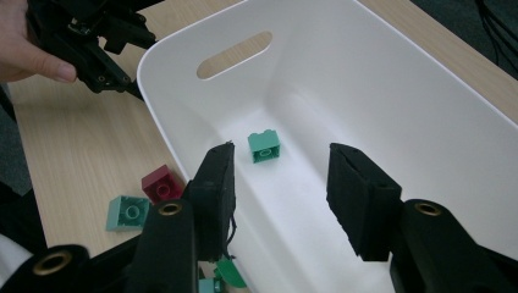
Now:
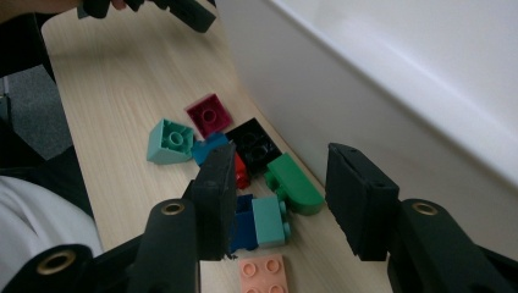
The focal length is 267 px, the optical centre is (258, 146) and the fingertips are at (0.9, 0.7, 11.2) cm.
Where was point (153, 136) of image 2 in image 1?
[112, 207]
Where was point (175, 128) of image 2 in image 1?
[132, 202]
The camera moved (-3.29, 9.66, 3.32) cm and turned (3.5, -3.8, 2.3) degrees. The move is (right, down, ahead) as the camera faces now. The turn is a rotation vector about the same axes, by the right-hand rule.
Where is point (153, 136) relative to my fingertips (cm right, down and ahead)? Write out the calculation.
Match in image 1: (112, 207)
Lens distortion: small
Corrected for the turn = (112, 207) rotated by (-3.5, 3.8, -2.3) degrees = (135, 228)
Shift in y = 228 - 136 = 92 px
Pixels from centre = 228 - 146 = 82 px
Depth = (focal length · move down - pixels from centre · move ahead) / shift = (267 · 9.66 - 82 · 3.32) / 92 = (2579.22 - 272.24) / 92 = 2306.98 / 92 = 25.1 cm
Right of the camera = (x - centre x) · depth / focal length = (153 - 258) · 25.1 / 267 = -9.9 cm
Down from the camera = (y - centre y) · depth / focal length = (136 - 146) · 25.1 / 267 = -0.9 cm
From the fingertips = (right, down, depth) - fingertips = (-9.9, -0.9, 25.1) - (0.9, 0.7, 11.2) = (-10.8, -1.6, 13.9) cm
If I closed now, would that point be between the fingertips? no
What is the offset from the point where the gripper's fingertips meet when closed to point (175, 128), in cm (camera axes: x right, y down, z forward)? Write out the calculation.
Match in image 1: (132, 202)
Lens distortion: small
Corrected for the turn = (132, 202) rotated by (-3.5, 3.8, -2.3) degrees = (154, 222)
Shift in y = 222 - 128 = 94 px
Pixels from centre = 222 - 146 = 76 px
Depth = (focal length · move down - pixels from centre · move ahead) / shift = (267 · 9.66 - 76 · 3.32) / 94 = (2579.22 - 252.32) / 94 = 2326.9 / 94 = 24.8 cm
Right of the camera = (x - centre x) · depth / focal length = (175 - 258) · 24.8 / 267 = -7.7 cm
Down from the camera = (y - centre y) · depth / focal length = (128 - 146) · 24.8 / 267 = -1.7 cm
From the fingertips = (right, down, depth) - fingertips = (-7.7, -1.7, 24.8) - (0.9, 0.7, 11.2) = (-8.6, -2.4, 13.6) cm
If I closed now, would that point be between the fingertips? no
